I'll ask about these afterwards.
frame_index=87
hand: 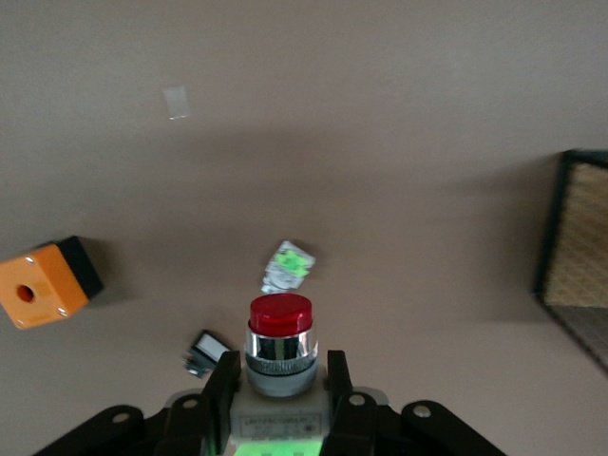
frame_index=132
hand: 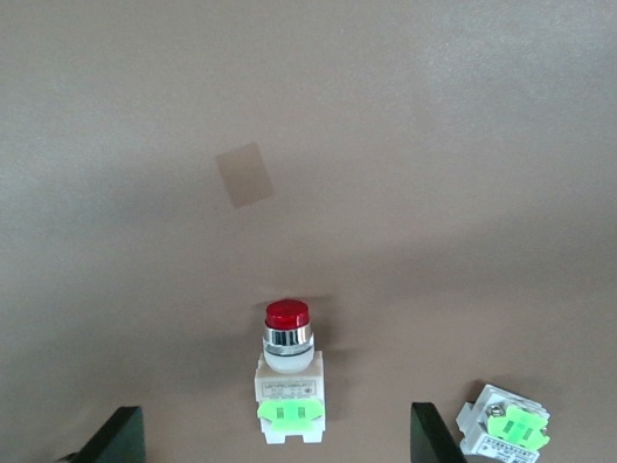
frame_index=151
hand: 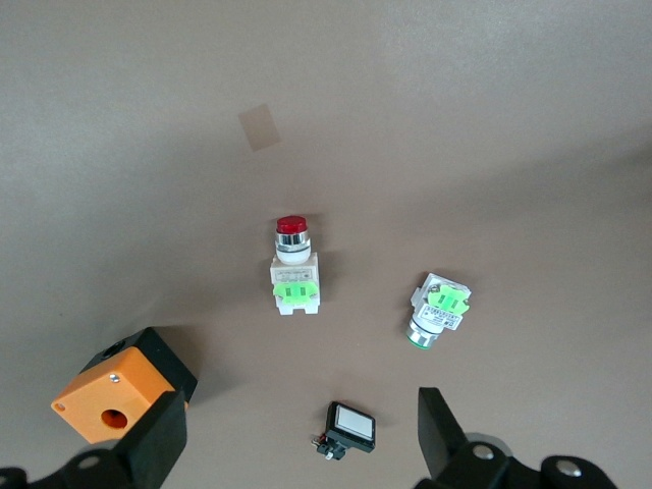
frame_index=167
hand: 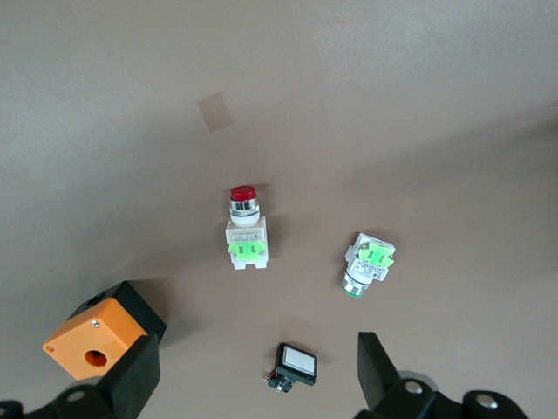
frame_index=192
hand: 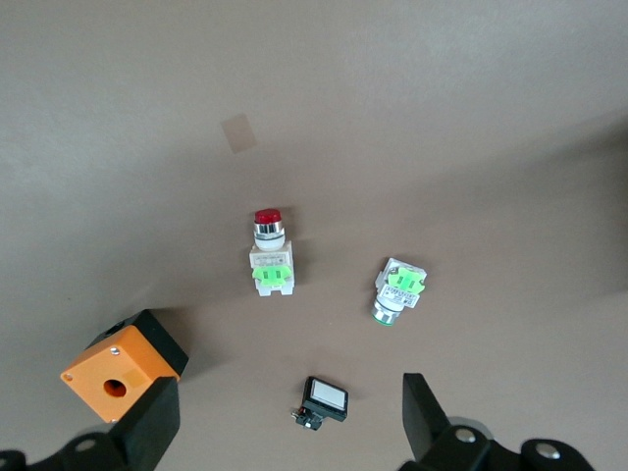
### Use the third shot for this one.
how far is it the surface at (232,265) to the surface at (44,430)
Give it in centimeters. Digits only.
29

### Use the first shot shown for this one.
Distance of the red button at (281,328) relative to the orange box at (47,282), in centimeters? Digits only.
37

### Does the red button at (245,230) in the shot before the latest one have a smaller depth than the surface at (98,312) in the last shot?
yes

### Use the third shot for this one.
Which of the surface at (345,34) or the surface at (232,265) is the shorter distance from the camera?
surface at (345,34)

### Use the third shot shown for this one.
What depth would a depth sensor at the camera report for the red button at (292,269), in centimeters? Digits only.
31

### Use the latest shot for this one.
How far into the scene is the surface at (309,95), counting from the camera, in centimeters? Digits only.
33

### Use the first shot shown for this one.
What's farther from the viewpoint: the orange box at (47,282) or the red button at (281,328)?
orange box

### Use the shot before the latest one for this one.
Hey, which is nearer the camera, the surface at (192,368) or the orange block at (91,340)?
orange block at (91,340)

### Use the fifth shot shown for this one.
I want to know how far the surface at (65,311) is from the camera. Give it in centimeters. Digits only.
40

